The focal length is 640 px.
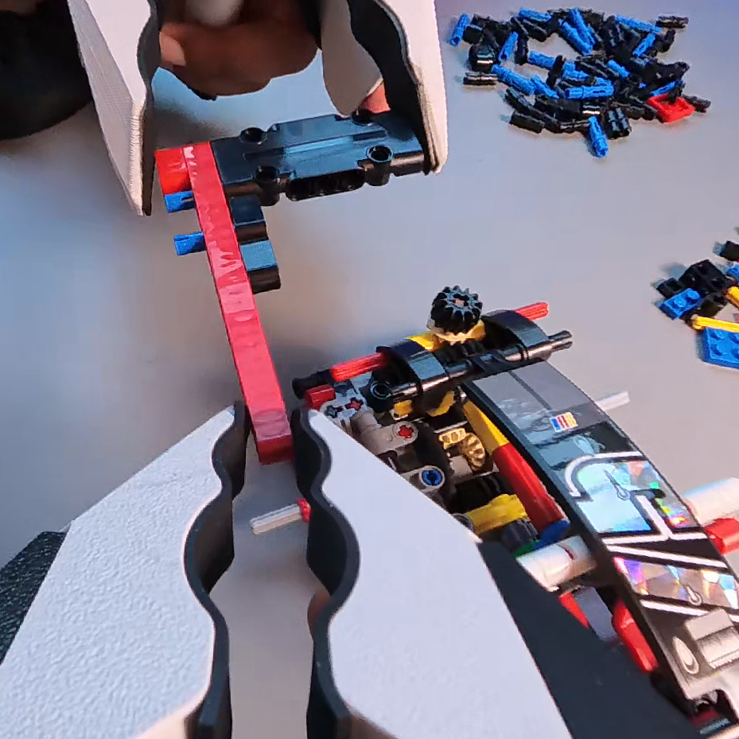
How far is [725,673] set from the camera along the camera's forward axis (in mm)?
123

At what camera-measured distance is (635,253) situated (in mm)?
303

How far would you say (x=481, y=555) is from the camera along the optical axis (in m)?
0.092

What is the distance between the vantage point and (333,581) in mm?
102

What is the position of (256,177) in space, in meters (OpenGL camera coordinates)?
(-0.032, 0.049, -0.180)

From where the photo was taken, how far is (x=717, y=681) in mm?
122

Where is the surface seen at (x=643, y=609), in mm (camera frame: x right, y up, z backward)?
(52, -48, -126)

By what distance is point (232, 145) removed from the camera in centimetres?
18.8

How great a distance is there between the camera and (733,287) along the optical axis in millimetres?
293

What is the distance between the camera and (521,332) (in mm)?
186

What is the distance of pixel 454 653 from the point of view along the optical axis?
0.245 ft
